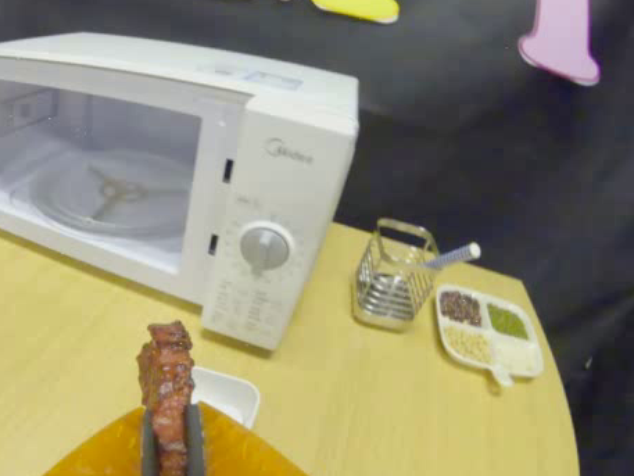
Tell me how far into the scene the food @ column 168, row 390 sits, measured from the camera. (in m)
0.135
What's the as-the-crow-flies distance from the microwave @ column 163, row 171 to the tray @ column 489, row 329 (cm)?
53.4
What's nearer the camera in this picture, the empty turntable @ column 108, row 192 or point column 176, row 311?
point column 176, row 311
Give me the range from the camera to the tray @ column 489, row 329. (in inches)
22.2
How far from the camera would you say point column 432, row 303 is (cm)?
60.8
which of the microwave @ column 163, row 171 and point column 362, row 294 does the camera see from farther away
microwave @ column 163, row 171
